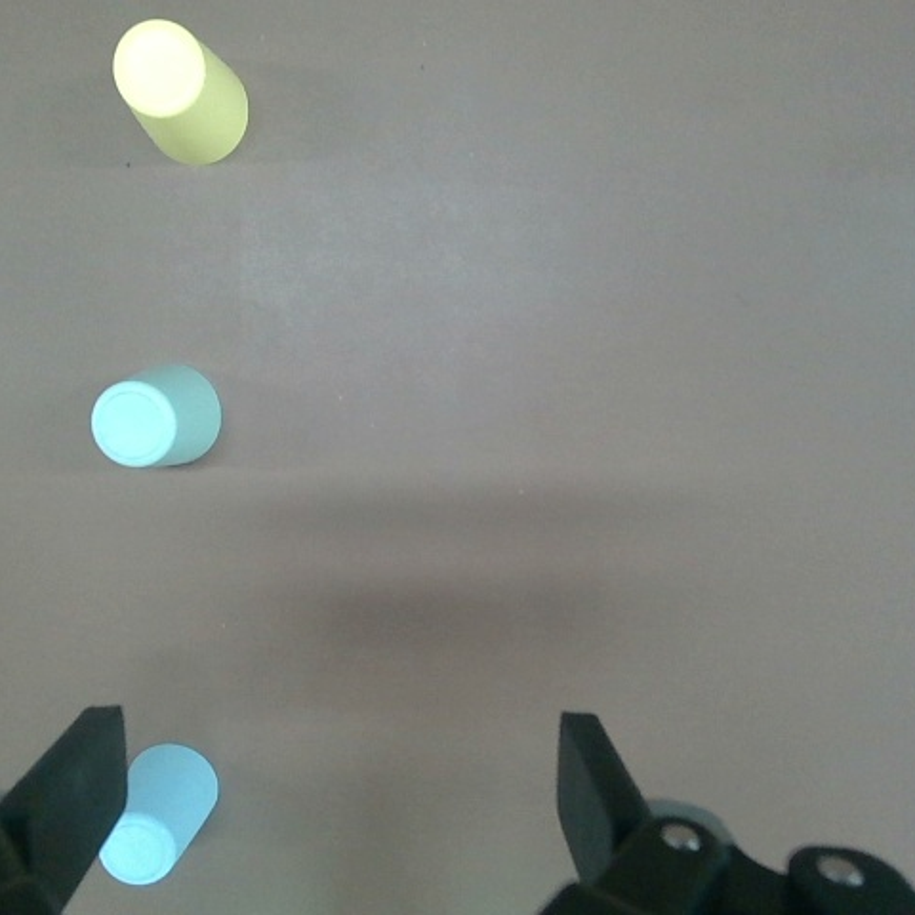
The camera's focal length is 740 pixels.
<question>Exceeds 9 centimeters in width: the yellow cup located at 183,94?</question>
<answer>no</answer>
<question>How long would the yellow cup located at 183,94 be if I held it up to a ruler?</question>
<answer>~9.8 centimeters</answer>
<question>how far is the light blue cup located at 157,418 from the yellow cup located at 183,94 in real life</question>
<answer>~20.1 centimeters</answer>
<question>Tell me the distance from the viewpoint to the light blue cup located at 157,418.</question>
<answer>~47.8 centimeters</answer>
